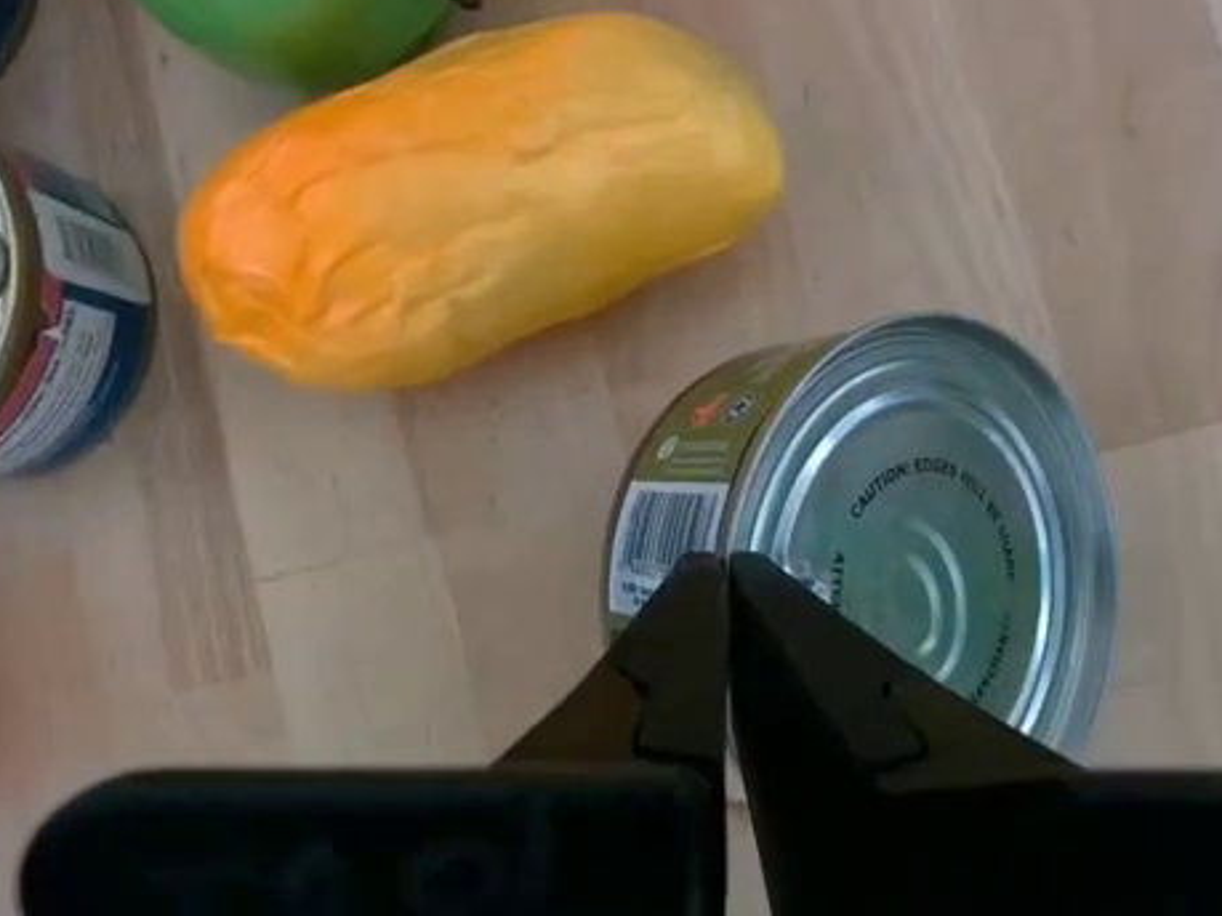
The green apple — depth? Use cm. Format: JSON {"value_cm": 15.4}
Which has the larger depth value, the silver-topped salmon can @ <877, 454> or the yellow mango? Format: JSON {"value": "yellow mango"}
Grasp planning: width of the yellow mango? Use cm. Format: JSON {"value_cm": 5.2}
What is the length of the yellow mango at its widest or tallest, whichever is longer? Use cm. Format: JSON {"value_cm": 10.9}
